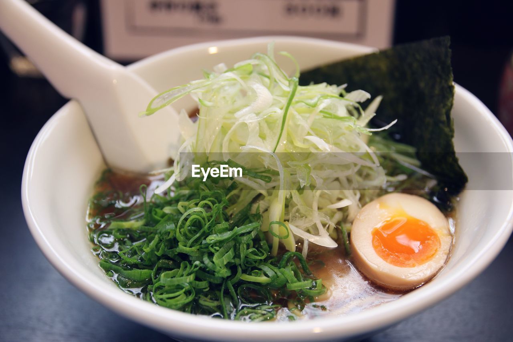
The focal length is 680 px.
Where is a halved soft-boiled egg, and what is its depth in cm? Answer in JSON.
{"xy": [400, 241], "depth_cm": 29.2}
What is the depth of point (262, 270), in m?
0.27
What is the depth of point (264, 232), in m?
0.29
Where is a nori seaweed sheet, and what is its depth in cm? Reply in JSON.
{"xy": [408, 102], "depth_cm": 35.3}
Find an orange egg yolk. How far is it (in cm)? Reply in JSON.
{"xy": [405, 241], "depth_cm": 29.1}
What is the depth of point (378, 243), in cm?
29.1
